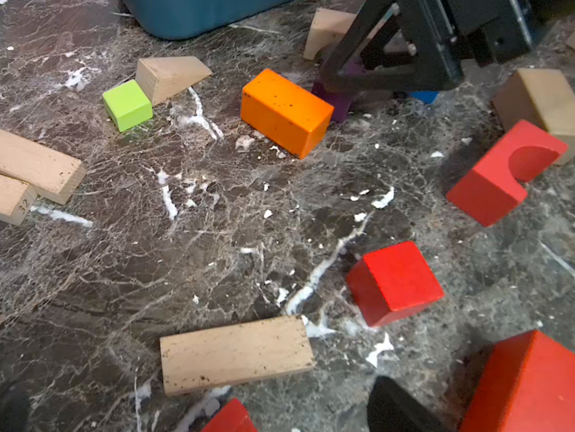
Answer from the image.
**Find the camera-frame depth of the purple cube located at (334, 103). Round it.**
around 28 centimeters

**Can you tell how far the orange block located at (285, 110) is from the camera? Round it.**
around 24 centimeters

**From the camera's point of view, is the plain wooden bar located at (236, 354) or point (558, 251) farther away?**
point (558, 251)

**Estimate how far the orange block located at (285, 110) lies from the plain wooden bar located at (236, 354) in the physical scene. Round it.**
around 15 centimeters

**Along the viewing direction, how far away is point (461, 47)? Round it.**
around 21 centimeters

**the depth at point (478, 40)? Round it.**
around 20 centimeters

